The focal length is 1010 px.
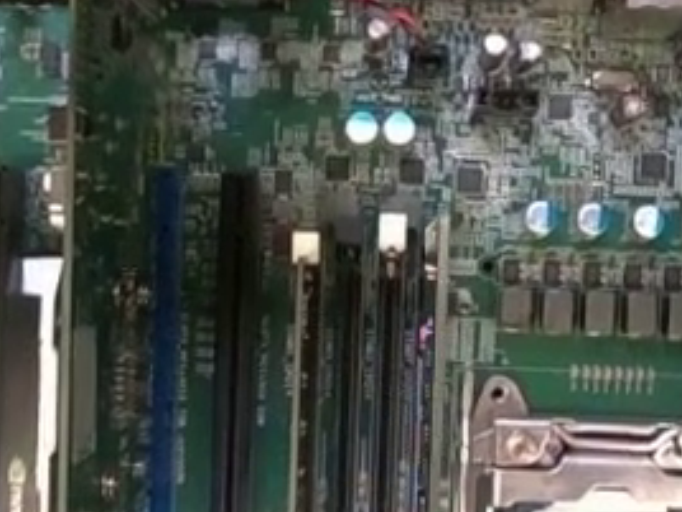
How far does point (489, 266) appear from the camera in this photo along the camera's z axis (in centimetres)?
25.5

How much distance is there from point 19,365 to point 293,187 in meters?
0.09

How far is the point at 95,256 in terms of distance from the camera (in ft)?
0.66

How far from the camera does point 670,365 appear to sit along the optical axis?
0.25 metres

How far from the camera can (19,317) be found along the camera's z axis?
19.1cm

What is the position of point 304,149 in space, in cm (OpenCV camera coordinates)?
(-0.9, -2.7, 25.9)

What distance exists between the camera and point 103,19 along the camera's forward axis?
204 mm

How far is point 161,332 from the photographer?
25.8 centimetres

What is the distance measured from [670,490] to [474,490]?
49 millimetres

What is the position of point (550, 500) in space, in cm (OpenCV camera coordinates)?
(5.3, 6.1, 24.6)

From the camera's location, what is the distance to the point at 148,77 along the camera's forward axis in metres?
0.24

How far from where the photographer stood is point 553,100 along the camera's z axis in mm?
257

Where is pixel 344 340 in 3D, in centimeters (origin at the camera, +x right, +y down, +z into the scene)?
(0.1, 2.1, 25.0)

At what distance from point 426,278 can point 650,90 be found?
7.4 centimetres

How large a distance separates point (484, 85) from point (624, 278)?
0.06m

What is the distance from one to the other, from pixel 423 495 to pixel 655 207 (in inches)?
3.59

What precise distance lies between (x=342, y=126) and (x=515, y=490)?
0.333 ft

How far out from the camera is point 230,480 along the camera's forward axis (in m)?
0.25
